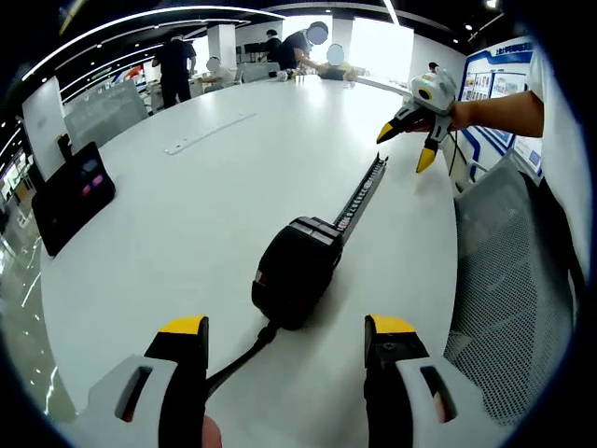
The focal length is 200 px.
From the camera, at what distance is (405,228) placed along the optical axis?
0.253 metres

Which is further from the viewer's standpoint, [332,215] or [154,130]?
[154,130]

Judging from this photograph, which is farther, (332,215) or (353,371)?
(332,215)

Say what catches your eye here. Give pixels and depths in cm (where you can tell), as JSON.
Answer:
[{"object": "mesh chair", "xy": [507, 271]}, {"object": "case", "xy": [296, 271], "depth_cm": 11.9}]

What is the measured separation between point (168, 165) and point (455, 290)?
55.3cm

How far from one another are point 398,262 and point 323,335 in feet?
0.421

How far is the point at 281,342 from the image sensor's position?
156 mm

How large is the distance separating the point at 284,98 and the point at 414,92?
61.6cm

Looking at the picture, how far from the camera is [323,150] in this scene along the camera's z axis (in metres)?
0.384

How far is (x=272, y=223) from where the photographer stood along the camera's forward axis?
0.251m

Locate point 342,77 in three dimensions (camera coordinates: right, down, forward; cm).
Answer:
(48.2, -145.7, 148.0)

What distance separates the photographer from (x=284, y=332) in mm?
162

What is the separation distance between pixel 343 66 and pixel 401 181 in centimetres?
192.0

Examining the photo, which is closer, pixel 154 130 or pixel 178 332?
pixel 178 332

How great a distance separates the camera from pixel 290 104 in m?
0.638

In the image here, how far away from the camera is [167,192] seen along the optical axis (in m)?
0.286

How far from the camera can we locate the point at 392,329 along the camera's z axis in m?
0.085

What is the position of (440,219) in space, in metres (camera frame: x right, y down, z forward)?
(0.251, -0.012, 0.268)
